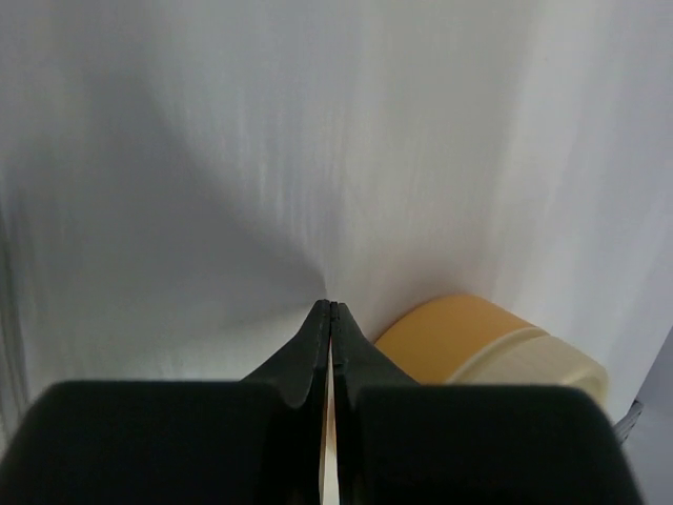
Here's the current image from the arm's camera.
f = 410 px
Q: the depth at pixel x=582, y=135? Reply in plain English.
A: The photo places pixel x=582, y=135 at a depth of 0.212 m.
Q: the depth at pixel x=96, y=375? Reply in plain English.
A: The photo places pixel x=96, y=375 at a depth of 0.116 m.
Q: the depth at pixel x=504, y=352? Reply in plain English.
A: The photo places pixel x=504, y=352 at a depth of 0.155 m.
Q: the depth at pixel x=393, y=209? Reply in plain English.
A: The photo places pixel x=393, y=209 at a depth of 0.156 m.
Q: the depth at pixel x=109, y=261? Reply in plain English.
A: The photo places pixel x=109, y=261 at a depth of 0.105 m.
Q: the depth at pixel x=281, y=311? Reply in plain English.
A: The photo places pixel x=281, y=311 at a depth of 0.145 m.
